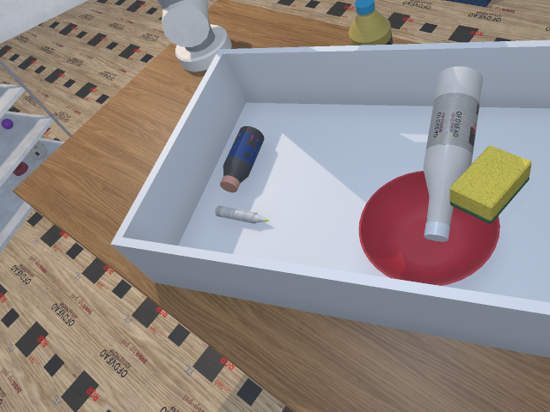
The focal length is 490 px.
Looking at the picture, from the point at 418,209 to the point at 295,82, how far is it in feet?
1.076

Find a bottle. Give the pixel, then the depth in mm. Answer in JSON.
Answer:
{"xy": [241, 158], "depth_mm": 808}

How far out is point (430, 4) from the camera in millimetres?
1994

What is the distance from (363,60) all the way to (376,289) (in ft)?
1.318

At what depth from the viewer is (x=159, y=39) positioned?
8.125 feet

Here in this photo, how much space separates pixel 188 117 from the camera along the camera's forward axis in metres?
0.791

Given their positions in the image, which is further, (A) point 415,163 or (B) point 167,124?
(B) point 167,124

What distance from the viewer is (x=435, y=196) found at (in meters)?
0.611

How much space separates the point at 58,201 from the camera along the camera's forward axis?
3.137ft

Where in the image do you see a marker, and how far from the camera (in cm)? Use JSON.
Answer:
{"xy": [239, 215], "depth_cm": 77.3}

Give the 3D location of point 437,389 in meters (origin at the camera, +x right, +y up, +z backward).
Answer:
(0.189, -0.213, -0.557)

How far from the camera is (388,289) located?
51.9 cm

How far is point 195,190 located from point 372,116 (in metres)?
0.325

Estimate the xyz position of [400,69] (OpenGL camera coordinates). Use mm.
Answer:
(197, 215, -757)

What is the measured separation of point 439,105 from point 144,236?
0.453m

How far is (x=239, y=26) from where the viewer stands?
111.5 cm

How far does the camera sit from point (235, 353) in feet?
2.178

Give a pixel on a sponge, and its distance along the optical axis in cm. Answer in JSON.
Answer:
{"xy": [490, 184], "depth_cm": 56.7}

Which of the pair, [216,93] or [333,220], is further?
[216,93]

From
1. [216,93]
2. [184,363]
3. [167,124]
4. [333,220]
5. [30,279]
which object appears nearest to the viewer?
[333,220]
